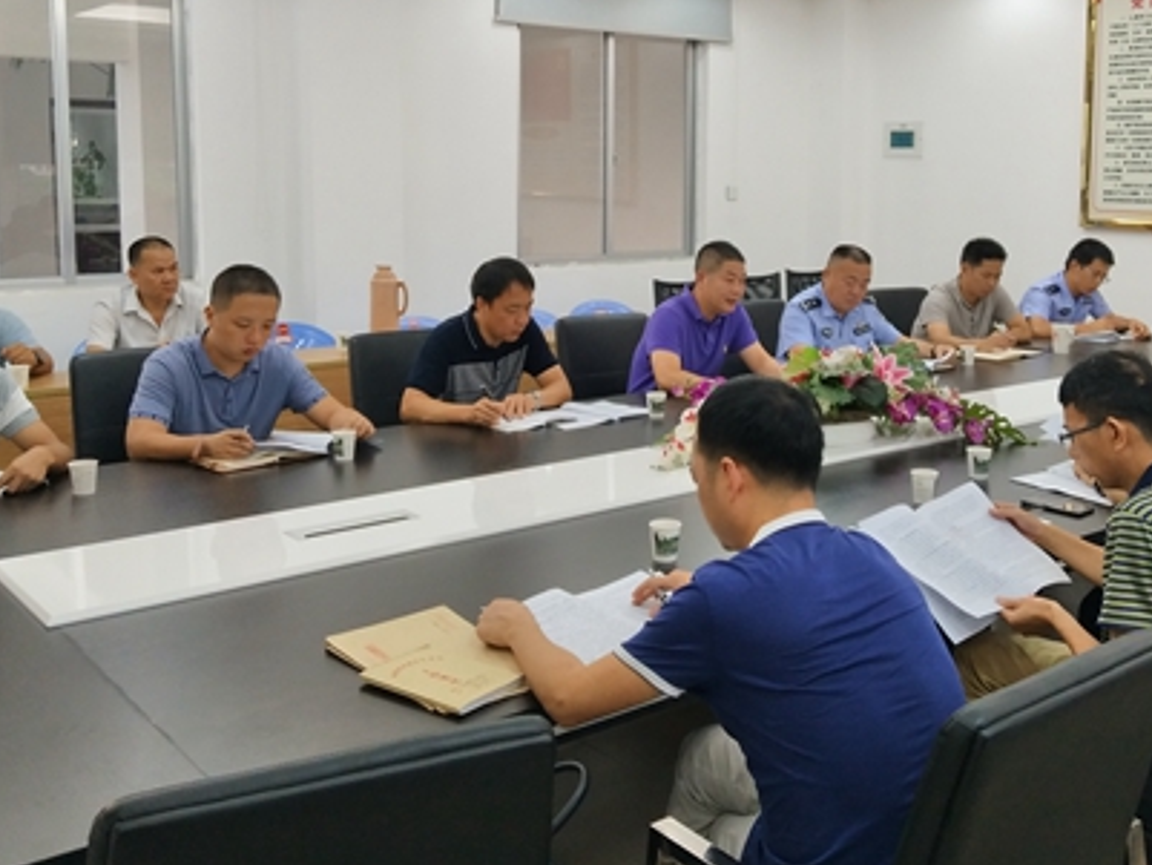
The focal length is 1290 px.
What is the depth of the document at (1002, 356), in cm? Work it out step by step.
Edge pixels: (973, 356), (1040, 354)
True span ~ 29.3 cm
Apparent span = sqrt((1040 - 973)**2 + (356 - 354)**2) = 67 px
Depth = focal length * true span / apparent span = 1290 * 29.3 / 67 = 564.1 cm
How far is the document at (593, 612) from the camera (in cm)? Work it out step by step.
Edge pixels: (524, 602), (644, 578)
True span ~ 23.9 cm
Apparent span = sqrt((644 - 524)**2 + (602 - 578)**2) = 122 px
Depth = focal length * true span / apparent span = 1290 * 23.9 / 122 = 252.7 cm
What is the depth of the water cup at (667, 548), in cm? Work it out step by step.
Edge pixels: (665, 517), (665, 573)
True span ~ 11.9 cm
Apparent span = 573 - 517 = 56 px
Depth = focal length * true span / apparent span = 1290 * 11.9 / 56 = 274.1 cm
